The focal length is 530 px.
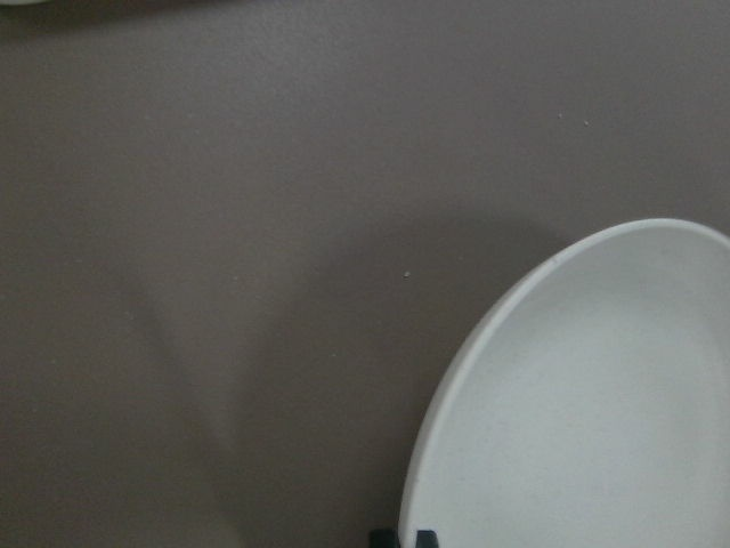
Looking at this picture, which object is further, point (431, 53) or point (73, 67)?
point (431, 53)

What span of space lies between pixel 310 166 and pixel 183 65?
0.060 m

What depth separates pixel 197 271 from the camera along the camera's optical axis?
19.2cm

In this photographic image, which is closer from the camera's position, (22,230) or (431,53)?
(22,230)

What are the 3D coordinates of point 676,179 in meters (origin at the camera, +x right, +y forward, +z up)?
(0.156, 0.266, 0.049)

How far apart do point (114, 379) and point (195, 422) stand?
3.1 centimetres

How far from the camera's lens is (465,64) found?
23.7 cm

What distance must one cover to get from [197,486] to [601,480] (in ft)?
0.520

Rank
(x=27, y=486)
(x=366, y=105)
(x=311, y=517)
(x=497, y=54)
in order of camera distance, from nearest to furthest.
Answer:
(x=27, y=486), (x=311, y=517), (x=366, y=105), (x=497, y=54)

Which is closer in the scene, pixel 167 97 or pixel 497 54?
pixel 167 97

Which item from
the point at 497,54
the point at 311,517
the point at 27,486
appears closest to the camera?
the point at 27,486

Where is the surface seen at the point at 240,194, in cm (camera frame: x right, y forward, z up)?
(-4.7, 20.0, 3.1)

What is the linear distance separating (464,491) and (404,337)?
61 millimetres

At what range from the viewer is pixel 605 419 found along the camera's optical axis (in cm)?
21.7

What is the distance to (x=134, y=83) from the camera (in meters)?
0.193

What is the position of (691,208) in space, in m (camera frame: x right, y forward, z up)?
(0.164, 0.266, 0.035)

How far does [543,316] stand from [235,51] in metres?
0.155

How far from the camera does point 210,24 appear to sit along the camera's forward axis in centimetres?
20.5

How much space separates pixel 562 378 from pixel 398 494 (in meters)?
0.078

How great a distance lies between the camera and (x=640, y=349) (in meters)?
0.219

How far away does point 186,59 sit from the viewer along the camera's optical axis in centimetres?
20.0

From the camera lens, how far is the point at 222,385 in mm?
190

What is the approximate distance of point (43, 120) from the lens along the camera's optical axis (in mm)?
183
